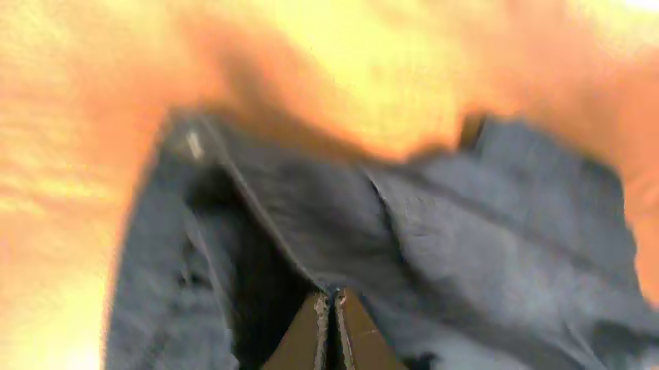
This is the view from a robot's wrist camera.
Compare the depth of point (189, 320) and the shorts at (494, 236); which is closer to the camera?
=> Point (189, 320)
I'm wondering how far point (10, 161) is from the shorts at (494, 236). Measure in cm. Roughly is fine.
=> Approximately 39 cm
How far is point (605, 272) from where the picture was taken? Measure in cm. Roughly is fine.
=> Approximately 37 cm
Report the point-to-point distance between point (605, 272) and point (189, 320). Measure in cm. Roughly is fine.
=> Approximately 42 cm
Which is closer to where the photo was taken from, point (192, 148) or point (538, 164)?
=> Point (192, 148)
Work out how far point (133, 192) is from the camera's viewpoint. Measure in cm. Roughly is fine.
=> Approximately 24 cm
